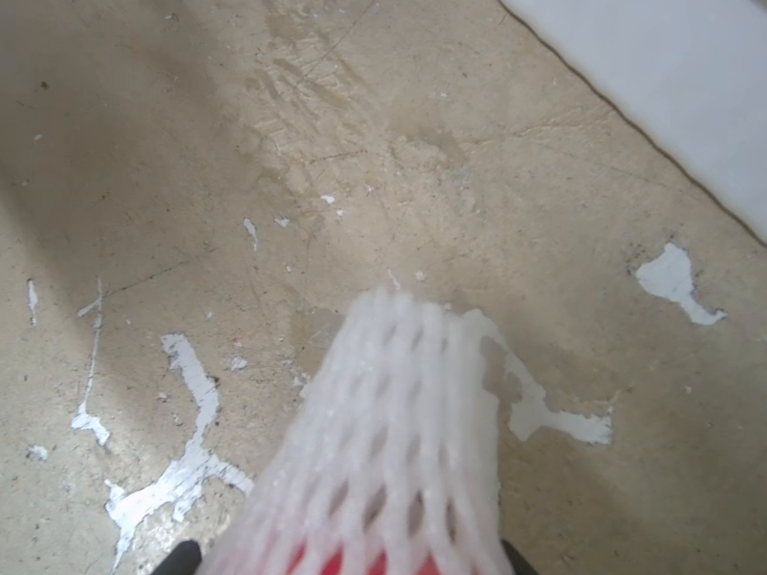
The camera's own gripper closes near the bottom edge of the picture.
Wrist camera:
Along the tool axis, the white tub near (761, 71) sits beyond the tool tip by 2.6 inches.
Relative to the jaws, the side-to-side position of the white tub is 4.5 inches right.
